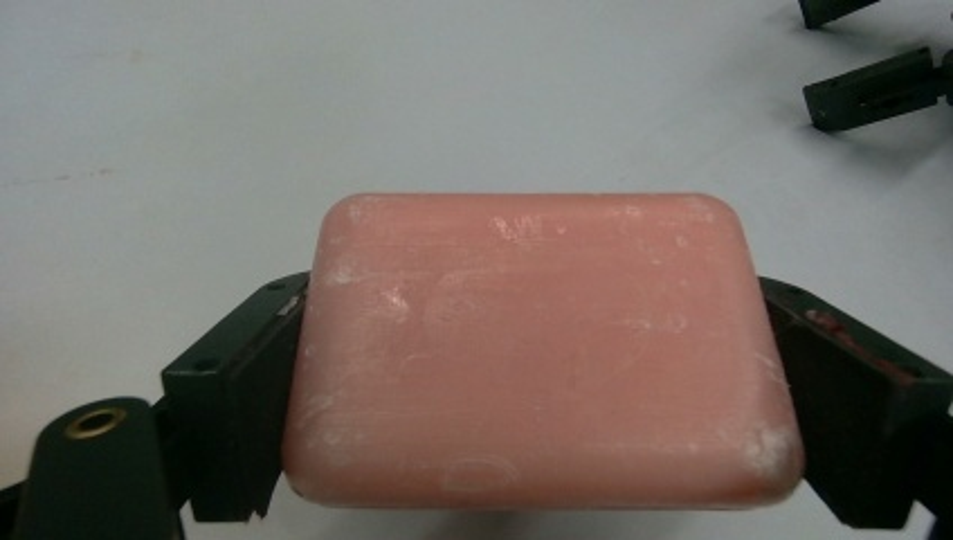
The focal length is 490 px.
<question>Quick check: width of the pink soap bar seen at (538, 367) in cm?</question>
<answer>4.9</answer>
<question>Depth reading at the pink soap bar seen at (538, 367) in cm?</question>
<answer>7.2</answer>
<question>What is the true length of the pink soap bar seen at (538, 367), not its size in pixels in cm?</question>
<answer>7.3</answer>
